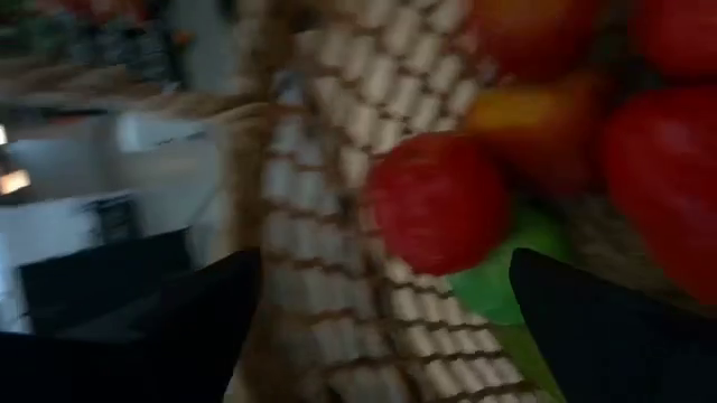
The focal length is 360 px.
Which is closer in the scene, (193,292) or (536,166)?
(193,292)

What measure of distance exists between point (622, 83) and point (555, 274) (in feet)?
0.407

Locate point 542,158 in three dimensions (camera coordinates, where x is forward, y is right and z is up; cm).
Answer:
(17.2, 8.7, 2.2)

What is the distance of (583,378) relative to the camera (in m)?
0.079

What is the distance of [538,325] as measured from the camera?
94mm

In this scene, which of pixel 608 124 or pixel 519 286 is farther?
pixel 608 124

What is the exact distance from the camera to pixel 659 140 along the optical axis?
12.9cm

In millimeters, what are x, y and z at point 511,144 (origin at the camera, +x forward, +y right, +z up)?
(179, 75, 30)

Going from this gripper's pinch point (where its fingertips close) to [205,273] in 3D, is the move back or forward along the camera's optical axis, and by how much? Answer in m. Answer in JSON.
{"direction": "back", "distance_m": 0.025}

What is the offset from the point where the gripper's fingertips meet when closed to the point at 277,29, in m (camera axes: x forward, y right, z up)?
(0.035, -0.044, 0.089)

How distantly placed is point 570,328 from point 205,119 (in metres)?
0.131

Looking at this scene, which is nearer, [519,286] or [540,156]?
[519,286]

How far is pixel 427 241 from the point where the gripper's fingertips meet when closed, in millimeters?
57

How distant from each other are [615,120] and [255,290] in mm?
152

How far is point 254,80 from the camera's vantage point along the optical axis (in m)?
0.140

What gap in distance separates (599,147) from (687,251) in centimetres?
5.0

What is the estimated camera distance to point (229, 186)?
0.145m

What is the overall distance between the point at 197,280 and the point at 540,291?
84 millimetres

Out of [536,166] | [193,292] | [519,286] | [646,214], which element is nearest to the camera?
[193,292]

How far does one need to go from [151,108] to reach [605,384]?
0.478 ft

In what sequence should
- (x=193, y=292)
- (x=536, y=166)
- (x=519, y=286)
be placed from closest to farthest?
(x=193, y=292) < (x=519, y=286) < (x=536, y=166)

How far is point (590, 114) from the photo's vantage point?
0.158m

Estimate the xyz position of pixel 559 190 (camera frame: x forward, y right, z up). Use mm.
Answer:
(177, 98, 7)

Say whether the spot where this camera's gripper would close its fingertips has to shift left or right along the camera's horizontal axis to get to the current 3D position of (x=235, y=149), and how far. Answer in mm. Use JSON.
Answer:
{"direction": "left", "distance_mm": 59}

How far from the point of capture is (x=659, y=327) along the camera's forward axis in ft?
0.204

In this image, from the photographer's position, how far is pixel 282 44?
148 mm

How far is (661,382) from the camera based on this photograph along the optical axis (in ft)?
0.200
